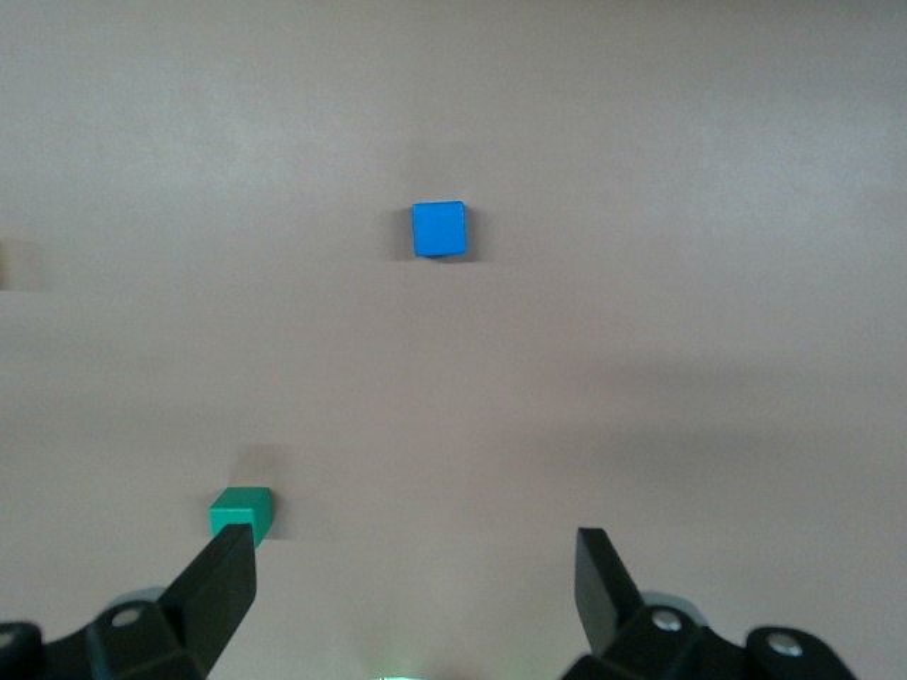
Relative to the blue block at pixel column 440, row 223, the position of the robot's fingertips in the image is lower.
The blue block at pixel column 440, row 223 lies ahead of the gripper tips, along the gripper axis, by 37.4 centimeters.
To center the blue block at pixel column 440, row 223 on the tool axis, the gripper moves 0.2 centimeters to the left and 13.0 centimeters up.
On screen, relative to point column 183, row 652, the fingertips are higher.
